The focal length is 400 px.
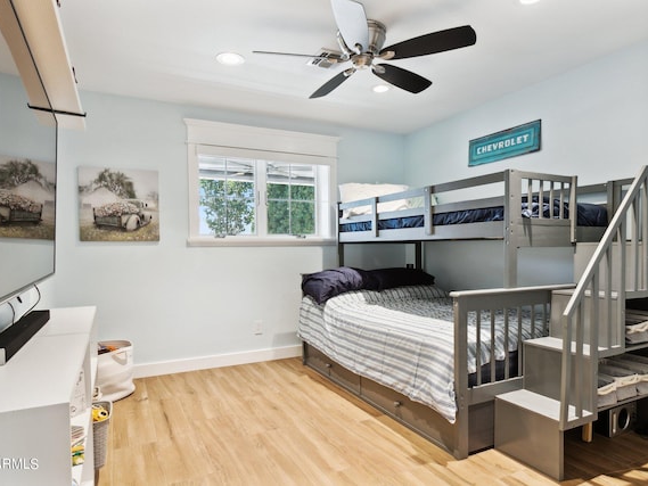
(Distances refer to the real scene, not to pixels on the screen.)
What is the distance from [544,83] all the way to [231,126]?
259 centimetres

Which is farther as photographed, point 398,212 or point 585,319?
point 398,212

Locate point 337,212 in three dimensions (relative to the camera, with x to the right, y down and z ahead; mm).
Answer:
(134, -303, 3978)

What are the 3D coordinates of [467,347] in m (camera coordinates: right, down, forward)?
(0.73, 0.53, 2.05)

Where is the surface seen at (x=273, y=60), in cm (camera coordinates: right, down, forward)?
(-33, -121, 268)

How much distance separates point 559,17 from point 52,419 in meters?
2.82

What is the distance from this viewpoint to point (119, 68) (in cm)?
278

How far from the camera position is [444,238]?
2.66m

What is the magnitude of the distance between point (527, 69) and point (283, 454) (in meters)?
2.98

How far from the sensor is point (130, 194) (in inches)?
129

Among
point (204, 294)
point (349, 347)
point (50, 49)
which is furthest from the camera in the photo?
point (204, 294)

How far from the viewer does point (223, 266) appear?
3634 mm

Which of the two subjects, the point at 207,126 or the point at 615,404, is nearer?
the point at 615,404

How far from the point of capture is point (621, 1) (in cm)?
208

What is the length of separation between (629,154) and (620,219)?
0.88 meters

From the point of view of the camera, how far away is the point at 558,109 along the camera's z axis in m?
3.00

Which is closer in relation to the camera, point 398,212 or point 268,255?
point 398,212

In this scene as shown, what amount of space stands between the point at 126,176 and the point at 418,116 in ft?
8.84

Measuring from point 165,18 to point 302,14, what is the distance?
742mm

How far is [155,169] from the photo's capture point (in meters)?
3.38

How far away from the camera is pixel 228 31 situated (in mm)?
2311

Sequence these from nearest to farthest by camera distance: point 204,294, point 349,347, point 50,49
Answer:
point 50,49, point 349,347, point 204,294

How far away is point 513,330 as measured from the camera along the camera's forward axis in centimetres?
233
